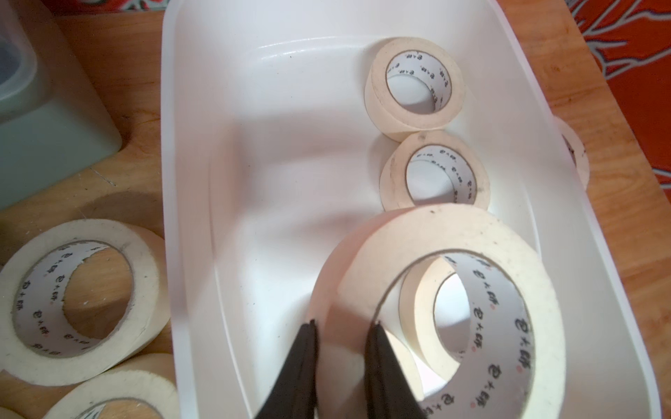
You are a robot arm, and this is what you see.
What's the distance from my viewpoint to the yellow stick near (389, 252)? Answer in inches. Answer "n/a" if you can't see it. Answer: n/a
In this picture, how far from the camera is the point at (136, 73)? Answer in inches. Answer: 10.4
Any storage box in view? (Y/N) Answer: Y
